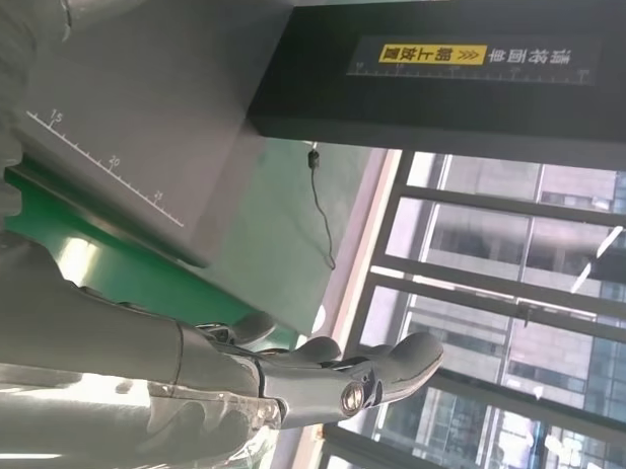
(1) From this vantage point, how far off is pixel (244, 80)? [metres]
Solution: 0.403
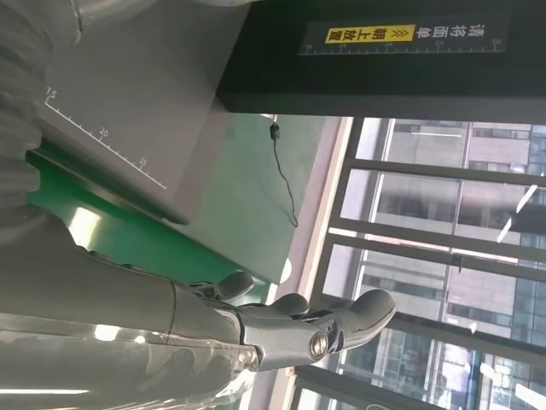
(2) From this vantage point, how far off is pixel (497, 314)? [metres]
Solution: 2.404
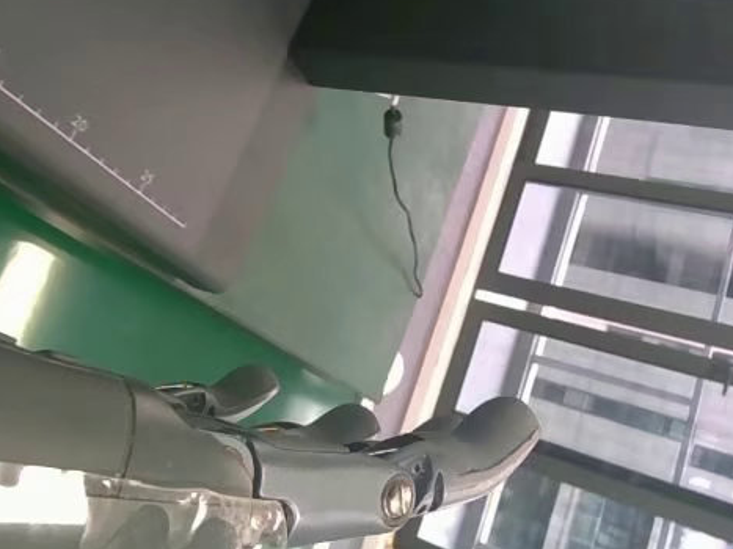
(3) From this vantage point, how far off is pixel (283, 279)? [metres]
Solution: 0.506
